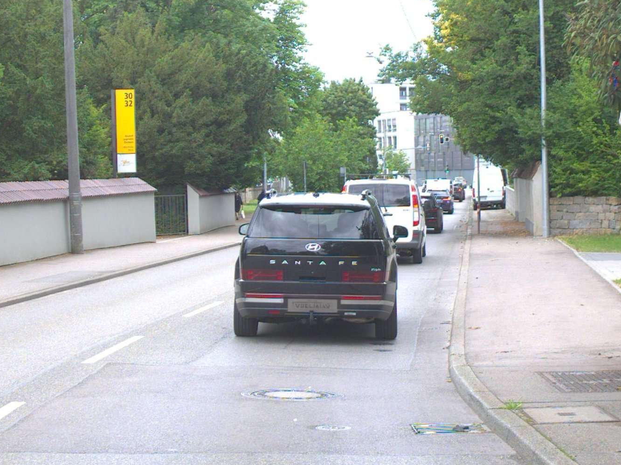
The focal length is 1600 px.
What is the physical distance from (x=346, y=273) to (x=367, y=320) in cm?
57

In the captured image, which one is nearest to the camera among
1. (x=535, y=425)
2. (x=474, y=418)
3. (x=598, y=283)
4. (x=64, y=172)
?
(x=535, y=425)

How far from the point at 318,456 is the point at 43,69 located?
35.4 m

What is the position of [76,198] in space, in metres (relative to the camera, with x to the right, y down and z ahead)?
(-6.02, -0.87, 41.02)

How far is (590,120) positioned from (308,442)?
36.1 meters

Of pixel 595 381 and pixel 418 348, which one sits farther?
pixel 418 348

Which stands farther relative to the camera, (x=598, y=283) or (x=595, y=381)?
(x=598, y=283)

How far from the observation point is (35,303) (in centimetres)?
2613

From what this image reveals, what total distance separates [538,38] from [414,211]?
13.6m

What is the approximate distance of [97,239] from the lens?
41691 mm

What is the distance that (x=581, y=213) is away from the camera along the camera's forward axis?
1825 inches

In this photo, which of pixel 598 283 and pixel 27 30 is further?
pixel 27 30

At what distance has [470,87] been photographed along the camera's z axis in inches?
2030

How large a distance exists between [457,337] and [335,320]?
106 inches

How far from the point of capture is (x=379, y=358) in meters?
17.0

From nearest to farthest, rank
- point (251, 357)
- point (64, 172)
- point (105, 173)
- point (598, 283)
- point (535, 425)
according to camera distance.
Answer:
point (535, 425)
point (251, 357)
point (598, 283)
point (64, 172)
point (105, 173)

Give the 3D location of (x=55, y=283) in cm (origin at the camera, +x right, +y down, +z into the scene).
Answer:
(-481, 96, 3006)

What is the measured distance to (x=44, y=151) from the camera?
43929mm

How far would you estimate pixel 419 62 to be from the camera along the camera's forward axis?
5307 centimetres

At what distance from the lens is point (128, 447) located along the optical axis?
34.3ft

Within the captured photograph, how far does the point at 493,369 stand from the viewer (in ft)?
48.4

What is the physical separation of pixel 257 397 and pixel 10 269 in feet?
74.9

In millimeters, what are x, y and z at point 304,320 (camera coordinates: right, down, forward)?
(-69, 947, 17219)
